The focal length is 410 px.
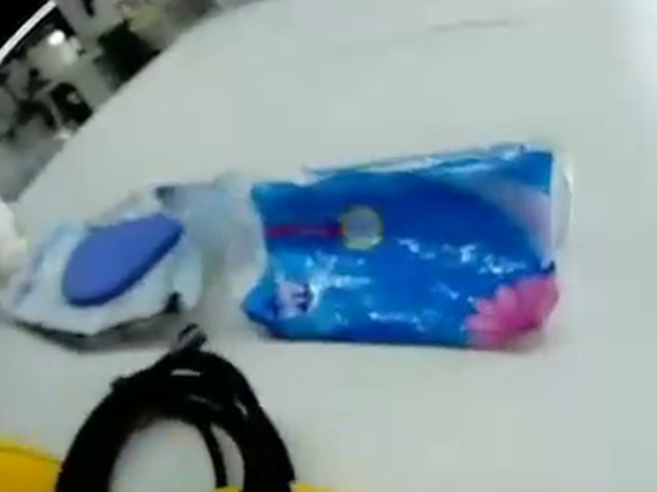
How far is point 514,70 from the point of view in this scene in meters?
0.27

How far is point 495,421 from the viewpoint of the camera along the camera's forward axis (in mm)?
117

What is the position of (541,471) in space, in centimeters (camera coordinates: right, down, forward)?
(6.9, 6.4, 10.0)

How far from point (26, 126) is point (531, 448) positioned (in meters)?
4.43

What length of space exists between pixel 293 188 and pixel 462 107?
0.14 m

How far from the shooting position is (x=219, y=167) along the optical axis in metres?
0.30

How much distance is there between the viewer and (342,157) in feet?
0.82

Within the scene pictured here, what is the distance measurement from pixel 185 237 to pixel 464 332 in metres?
0.16

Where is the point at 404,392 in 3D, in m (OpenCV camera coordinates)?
(0.028, 0.049, 0.135)

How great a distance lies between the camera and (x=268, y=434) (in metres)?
0.12

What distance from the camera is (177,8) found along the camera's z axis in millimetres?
2351

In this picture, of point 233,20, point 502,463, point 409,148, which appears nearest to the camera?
point 502,463

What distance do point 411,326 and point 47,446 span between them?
193 mm

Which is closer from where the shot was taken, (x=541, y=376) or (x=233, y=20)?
(x=541, y=376)

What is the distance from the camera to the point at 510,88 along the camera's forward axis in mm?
252

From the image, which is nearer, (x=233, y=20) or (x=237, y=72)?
(x=237, y=72)

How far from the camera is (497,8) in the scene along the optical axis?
380 mm

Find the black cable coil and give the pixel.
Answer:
(177, 440)
